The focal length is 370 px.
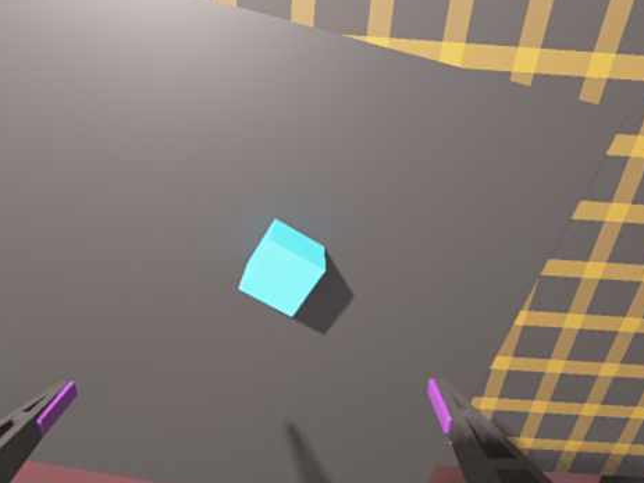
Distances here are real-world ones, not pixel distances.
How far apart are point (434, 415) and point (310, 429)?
87mm

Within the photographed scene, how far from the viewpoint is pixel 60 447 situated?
26.9 cm

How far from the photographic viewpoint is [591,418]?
265 millimetres

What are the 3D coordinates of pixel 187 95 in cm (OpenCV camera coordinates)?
(-6.6, -7.1, 17.7)

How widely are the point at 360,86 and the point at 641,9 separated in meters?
0.127

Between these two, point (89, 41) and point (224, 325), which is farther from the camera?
point (224, 325)

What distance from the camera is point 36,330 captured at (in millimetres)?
229

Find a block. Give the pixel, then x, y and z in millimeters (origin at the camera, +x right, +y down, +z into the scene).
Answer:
(284,269), at (-18, 14, 179)

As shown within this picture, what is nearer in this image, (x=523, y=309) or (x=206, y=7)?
(x=206, y=7)

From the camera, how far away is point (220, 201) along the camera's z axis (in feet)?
0.649

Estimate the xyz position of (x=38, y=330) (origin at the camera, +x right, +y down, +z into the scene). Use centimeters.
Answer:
(-18.1, 5.7, 22.9)

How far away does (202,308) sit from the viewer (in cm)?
22.4

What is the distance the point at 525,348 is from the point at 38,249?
0.990 ft

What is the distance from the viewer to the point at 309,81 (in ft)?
0.576

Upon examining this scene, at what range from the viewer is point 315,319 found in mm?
228

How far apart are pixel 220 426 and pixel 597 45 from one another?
0.312 metres

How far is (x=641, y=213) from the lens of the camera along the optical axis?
0.676 ft

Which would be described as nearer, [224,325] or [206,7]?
[206,7]
